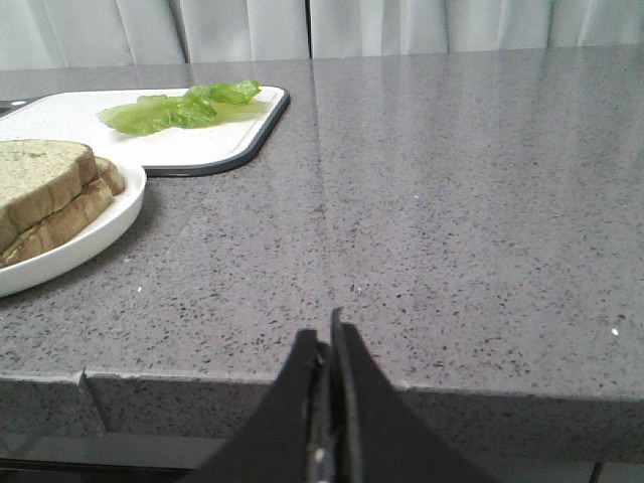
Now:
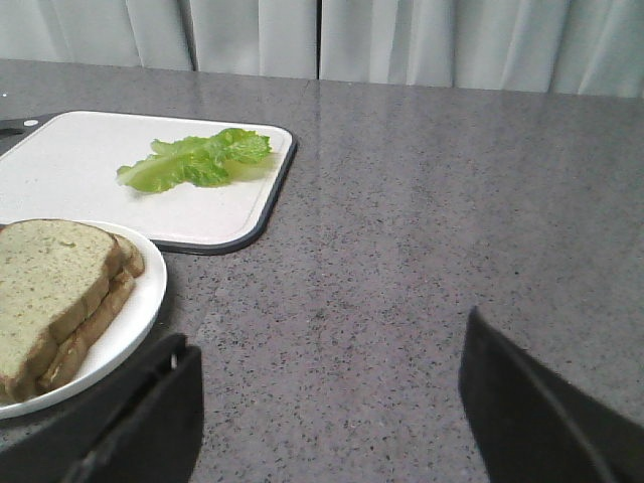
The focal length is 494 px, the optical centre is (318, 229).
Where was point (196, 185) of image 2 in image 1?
[184, 128]
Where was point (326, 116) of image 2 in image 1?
[320, 79]
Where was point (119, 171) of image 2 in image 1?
[100, 114]
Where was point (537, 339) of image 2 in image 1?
[569, 208]
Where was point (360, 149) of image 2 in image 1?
[356, 97]
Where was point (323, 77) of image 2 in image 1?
[316, 57]
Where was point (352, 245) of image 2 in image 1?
[352, 158]
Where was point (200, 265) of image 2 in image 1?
[186, 184]
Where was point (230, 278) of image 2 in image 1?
[219, 190]
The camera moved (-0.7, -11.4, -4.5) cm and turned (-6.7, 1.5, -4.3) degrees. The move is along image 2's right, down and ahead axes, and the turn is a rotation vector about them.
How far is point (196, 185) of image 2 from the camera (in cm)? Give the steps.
In image 1: (184, 128)
Lens distortion: small
Corrected for the turn = (184, 128) rotated by (6.7, -1.5, 4.3) degrees = (176, 54)
Shift in y = 54 - 185 = -131 px
Pixels from centre = 54 - 229 = -175 px
Depth = (focal length * move down - pixels from centre * move ahead) / shift = (494 * (-11.4) - (-175) * (-4.5)) / (-131) = (-5631.6 - 787.5) / (-131) = -6419.1 / (-131) = 49.0 cm
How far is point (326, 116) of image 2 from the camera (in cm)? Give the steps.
In image 1: (320, 79)
Lens distortion: small
Corrected for the turn = (320, 79) rotated by (6.7, -1.5, 4.3) degrees = (321, 13)
Shift in y = 13 - 116 = -103 px
Pixels from centre = 13 - 229 = -216 px
Depth = (focal length * move down - pixels from centre * move ahead) / shift = (494 * (-11.4) - (-216) * (-4.5)) / (-103) = (-5631.6 - 972) / (-103) = -6603.6 / (-103) = 64.1 cm
